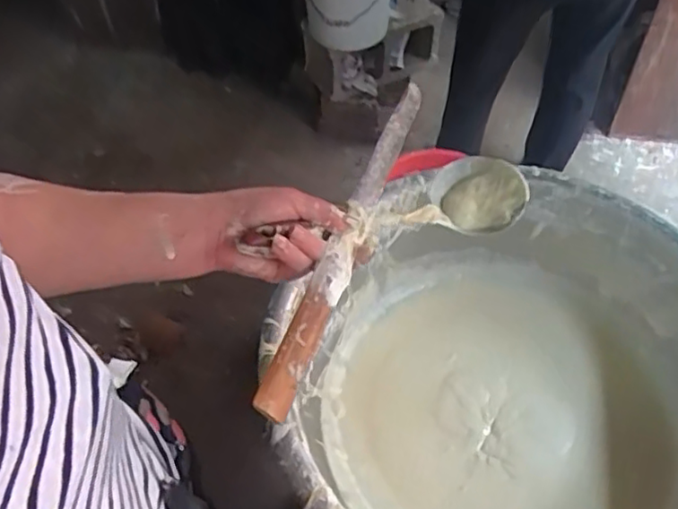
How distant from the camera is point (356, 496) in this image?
778 millimetres

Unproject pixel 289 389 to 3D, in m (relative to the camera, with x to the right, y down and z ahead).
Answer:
(-0.032, 0.088, 0.416)

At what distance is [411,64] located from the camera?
6.342ft

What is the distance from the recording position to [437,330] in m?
0.949

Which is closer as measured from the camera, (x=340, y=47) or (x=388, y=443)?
(x=388, y=443)

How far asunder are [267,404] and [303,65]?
1.643 meters

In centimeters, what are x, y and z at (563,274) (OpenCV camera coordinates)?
(33.4, 3.0, 95.2)

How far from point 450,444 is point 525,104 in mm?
1406

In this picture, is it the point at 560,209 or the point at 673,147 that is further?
the point at 673,147

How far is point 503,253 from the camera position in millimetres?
971

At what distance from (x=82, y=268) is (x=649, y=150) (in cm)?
188.1

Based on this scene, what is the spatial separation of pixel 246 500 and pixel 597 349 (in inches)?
31.23

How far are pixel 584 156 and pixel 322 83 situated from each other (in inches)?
33.60

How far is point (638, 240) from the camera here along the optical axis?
86.7 cm

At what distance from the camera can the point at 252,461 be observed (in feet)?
4.597

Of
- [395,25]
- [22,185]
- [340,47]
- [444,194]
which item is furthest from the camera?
[395,25]

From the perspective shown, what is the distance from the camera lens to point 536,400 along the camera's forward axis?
884mm

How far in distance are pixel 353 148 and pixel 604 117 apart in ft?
2.548

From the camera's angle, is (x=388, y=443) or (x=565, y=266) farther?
(x=565, y=266)

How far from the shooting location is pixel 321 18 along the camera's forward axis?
167.7cm

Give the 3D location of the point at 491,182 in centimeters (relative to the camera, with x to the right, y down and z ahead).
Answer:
(15.6, -7.4, 65.8)

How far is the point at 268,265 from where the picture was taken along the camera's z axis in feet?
1.580

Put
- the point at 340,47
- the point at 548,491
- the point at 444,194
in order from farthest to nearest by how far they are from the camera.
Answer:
the point at 340,47, the point at 548,491, the point at 444,194
